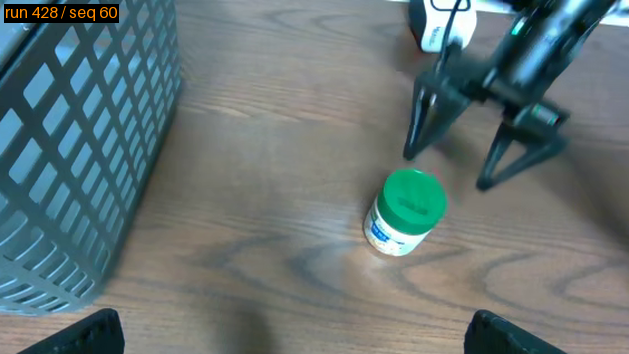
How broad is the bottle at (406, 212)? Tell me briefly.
It measures about 61 mm.
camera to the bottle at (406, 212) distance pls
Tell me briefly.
About 345 mm from the camera.
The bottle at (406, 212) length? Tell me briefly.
Around 104 mm, longest side.
